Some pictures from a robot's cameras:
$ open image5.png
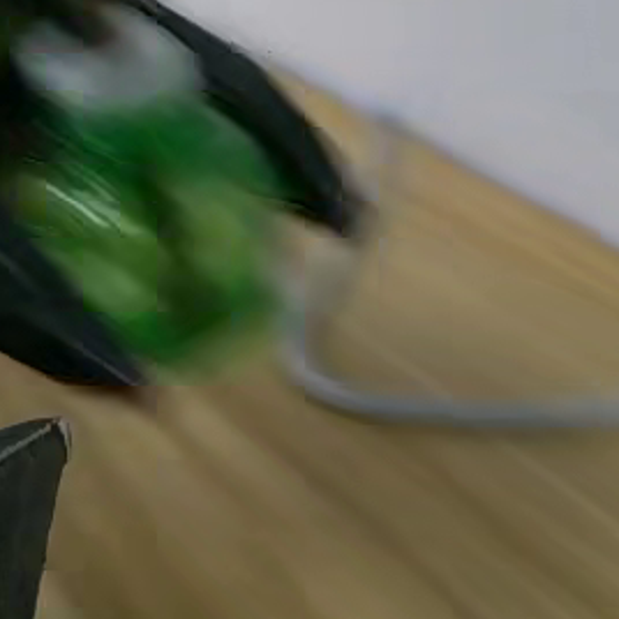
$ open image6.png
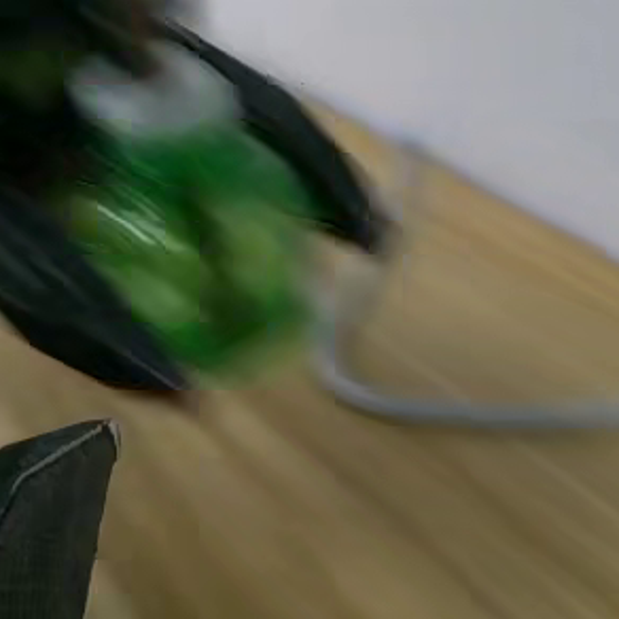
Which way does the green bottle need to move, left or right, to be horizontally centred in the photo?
right

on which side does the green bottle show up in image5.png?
left

